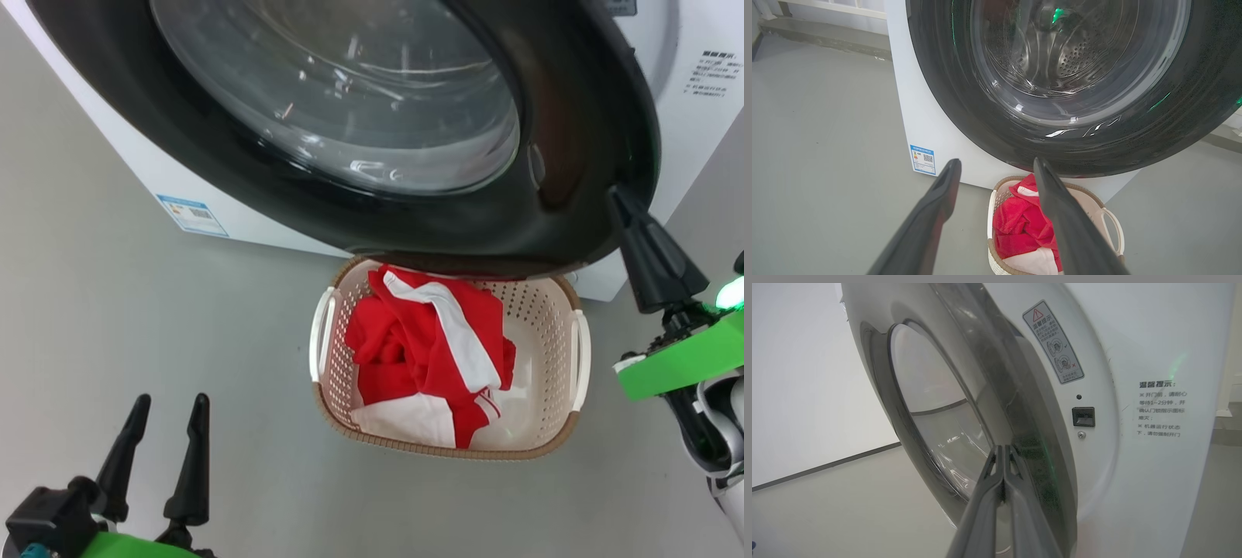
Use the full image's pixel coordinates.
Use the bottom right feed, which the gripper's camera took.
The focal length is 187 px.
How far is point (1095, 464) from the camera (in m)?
0.199
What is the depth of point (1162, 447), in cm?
14.1
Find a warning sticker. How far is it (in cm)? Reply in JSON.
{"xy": [1054, 339], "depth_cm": 16.8}
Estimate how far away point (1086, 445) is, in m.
0.197
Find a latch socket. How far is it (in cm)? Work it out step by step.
Position in the image: (1083, 417)
Edge pixels: (1073, 417), (1094, 417)
Span in pixels = 1094 - 1073 = 21 px
Physical span ≈ 2.0 cm
Depth = focal length * physical span / span in pixels = 187 * 2.0 / 21 = 17.8 cm
